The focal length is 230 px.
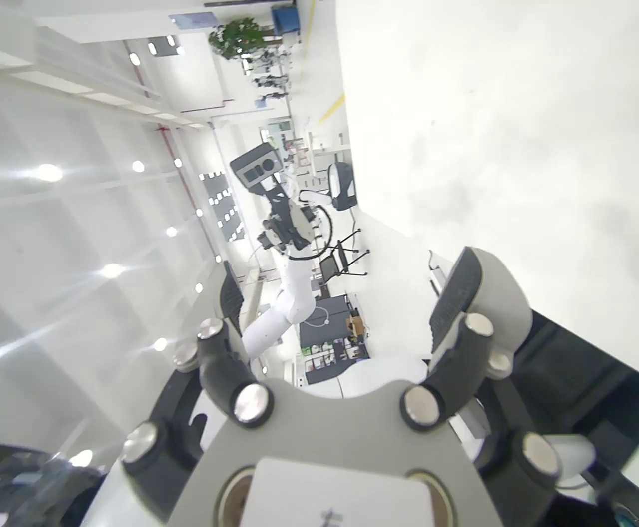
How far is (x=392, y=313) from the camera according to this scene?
2815mm

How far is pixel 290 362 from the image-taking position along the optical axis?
579.6 cm

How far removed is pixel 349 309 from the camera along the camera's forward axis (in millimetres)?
4872

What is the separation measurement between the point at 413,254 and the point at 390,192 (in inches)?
61.52

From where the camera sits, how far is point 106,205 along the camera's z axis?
4.249 metres

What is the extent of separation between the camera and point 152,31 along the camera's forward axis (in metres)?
3.782

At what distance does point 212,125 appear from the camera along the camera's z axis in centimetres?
660.3

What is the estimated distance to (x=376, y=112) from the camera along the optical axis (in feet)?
1.679

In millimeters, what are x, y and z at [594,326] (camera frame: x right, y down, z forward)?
(210, 66, 183)

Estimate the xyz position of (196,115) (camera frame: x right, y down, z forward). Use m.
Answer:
(-4.093, -3.784, 6.398)

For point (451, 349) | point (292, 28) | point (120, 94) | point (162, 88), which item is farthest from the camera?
point (162, 88)

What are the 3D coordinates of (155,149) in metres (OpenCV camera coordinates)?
(-4.790, -2.531, 5.804)

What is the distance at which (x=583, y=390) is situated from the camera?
0.493 meters

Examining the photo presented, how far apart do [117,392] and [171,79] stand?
276.99 inches

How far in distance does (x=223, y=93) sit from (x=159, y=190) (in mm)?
3106

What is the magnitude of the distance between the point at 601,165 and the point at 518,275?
12.1 cm

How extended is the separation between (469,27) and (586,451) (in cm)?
83.1

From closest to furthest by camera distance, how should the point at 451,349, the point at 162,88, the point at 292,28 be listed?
the point at 451,349 → the point at 292,28 → the point at 162,88

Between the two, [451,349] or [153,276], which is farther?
[153,276]

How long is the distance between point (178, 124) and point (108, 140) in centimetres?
221.4

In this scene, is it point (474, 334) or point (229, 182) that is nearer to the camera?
point (474, 334)

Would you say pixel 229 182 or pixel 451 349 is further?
pixel 229 182

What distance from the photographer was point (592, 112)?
158 mm
